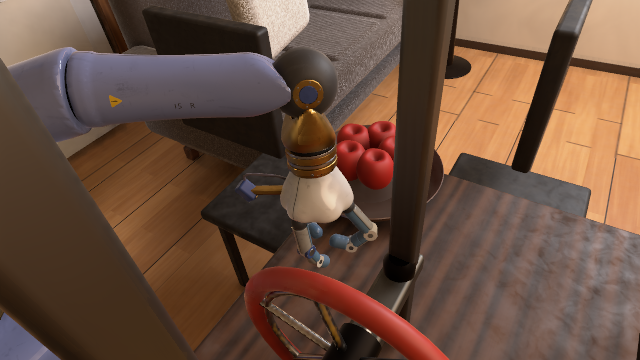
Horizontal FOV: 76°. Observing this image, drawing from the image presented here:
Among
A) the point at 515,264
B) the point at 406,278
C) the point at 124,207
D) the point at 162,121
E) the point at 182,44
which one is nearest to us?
the point at 406,278

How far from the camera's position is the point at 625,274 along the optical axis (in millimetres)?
831

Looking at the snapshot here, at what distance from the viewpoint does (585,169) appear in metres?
2.09

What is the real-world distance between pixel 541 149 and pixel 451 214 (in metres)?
1.56

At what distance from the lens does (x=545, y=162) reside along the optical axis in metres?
2.15

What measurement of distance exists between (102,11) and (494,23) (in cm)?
258.8

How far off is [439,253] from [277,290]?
53.9cm

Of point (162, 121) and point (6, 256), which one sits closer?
point (6, 256)

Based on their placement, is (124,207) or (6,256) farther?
(124,207)

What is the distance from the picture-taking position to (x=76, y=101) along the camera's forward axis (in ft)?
1.21

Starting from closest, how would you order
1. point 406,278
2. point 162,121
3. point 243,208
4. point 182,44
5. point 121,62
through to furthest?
point 121,62, point 406,278, point 182,44, point 243,208, point 162,121

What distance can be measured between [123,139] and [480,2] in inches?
102.96

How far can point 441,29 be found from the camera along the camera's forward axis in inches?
13.83

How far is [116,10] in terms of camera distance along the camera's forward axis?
1.79 meters

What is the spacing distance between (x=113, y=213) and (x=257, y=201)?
43.94 inches

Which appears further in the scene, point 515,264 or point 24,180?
point 515,264

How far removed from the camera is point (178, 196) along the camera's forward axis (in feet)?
7.18

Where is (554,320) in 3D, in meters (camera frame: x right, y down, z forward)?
(0.444, 0.266, 0.773)

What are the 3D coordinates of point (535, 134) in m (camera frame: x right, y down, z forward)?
(0.569, -0.120, 1.079)

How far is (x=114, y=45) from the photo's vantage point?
100.05 inches

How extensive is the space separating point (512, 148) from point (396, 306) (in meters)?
1.97

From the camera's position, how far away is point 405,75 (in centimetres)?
39.5

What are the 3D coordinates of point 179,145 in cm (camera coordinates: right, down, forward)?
(-86.7, -21.3, 252.3)
